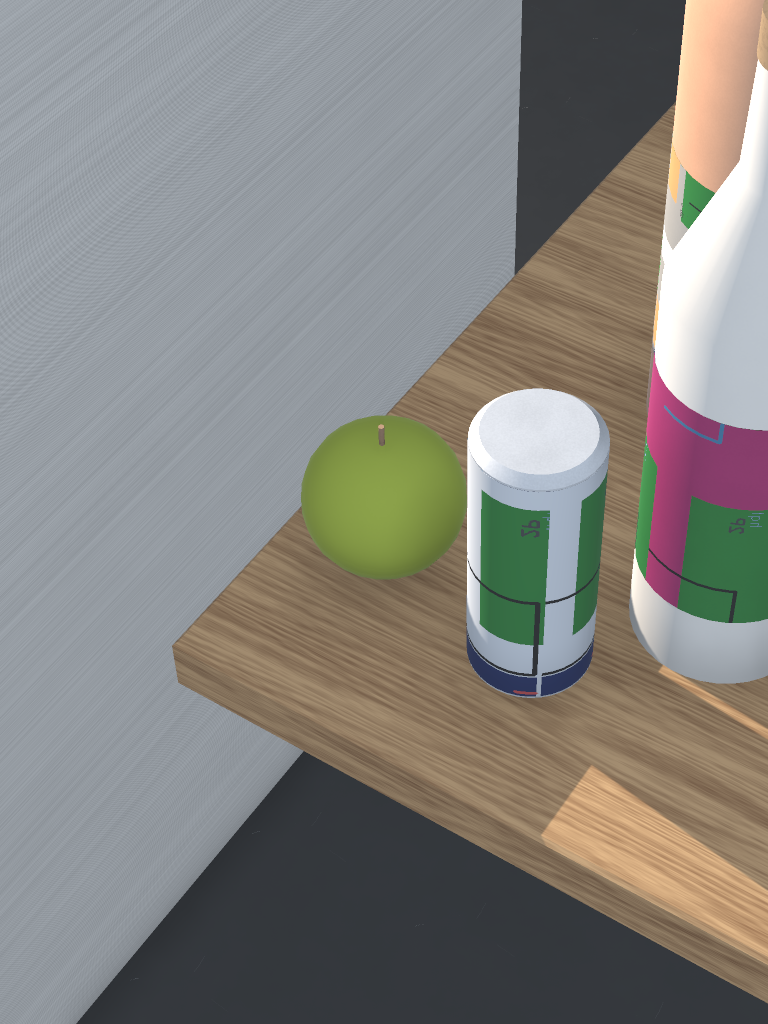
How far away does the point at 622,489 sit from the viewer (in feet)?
2.963

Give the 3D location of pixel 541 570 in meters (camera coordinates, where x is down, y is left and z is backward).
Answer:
(0.022, -0.060, -0.761)

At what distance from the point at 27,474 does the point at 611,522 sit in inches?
18.25

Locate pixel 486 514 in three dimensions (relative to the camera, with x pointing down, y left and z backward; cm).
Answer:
(0.1, -3.9, -75.1)

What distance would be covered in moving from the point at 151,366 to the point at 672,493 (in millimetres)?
599

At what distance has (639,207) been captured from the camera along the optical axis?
103.6 centimetres

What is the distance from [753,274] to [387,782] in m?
0.269

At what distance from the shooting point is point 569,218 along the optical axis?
1032 mm

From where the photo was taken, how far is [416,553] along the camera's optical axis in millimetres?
836

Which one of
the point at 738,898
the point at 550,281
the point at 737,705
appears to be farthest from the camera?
the point at 550,281

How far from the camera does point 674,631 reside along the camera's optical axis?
815 millimetres

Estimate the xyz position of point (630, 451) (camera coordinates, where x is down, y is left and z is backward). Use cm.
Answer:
(-2.8, -11.4, -91.9)

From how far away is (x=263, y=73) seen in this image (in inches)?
49.87

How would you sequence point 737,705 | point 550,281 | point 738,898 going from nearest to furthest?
point 738,898, point 737,705, point 550,281

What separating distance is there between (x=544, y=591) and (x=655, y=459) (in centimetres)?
6.6

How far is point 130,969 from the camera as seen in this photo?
1636 mm

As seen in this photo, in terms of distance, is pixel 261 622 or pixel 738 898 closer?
pixel 738 898

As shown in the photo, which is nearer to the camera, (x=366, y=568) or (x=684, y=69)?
(x=684, y=69)

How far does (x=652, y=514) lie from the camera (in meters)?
0.785

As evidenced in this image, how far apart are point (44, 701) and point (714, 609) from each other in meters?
0.672

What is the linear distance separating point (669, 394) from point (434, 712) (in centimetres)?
17.6

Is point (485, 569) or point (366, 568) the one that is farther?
point (366, 568)

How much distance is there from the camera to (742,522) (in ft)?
2.473
